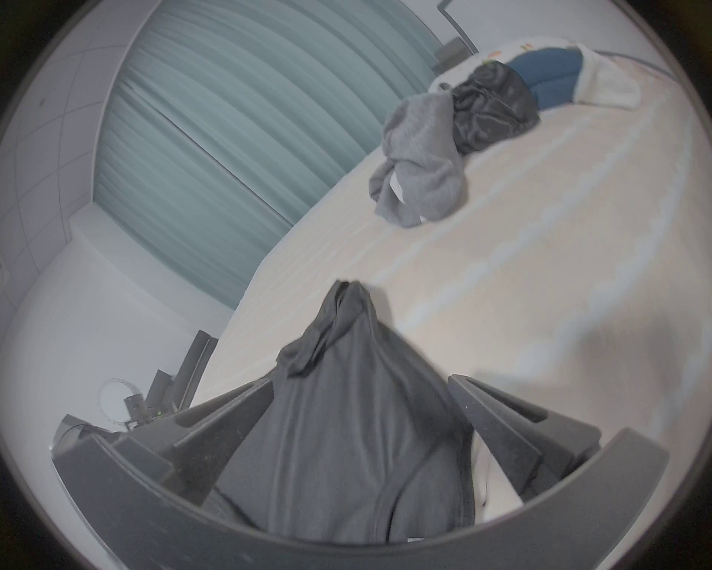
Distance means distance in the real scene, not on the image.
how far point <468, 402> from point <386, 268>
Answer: That's roughly 17.9 cm.
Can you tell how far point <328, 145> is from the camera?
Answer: 115.2 cm or so.
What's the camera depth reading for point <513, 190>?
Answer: Maybe 15.0 cm.
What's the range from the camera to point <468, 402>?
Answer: Looks like 6.8 cm.
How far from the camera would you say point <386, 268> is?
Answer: It's 23.1 cm away.
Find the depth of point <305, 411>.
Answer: That's 17.7 cm.
